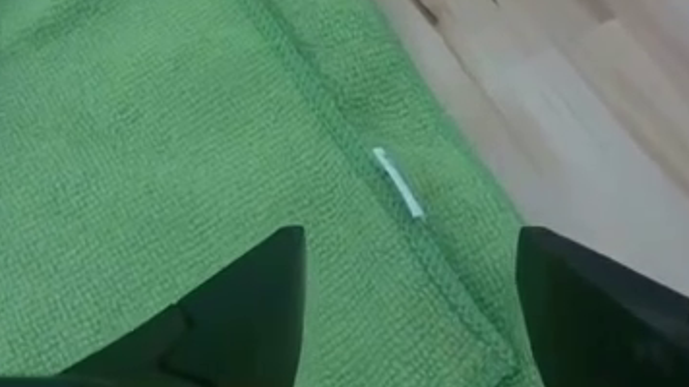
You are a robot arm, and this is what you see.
Query: Point the gripper at the cloth at [72, 72]: going by the camera picture, up or down?
Result: up
Query: How far to the side of the end effector does the cloth at [72, 72] lie? [centimeters] Digits only. Positive means right.
Result: -8.9
Query: What is the distance between the camera and the cloth at [72, 72]? [centimeters] Digits only.
Result: 17.5
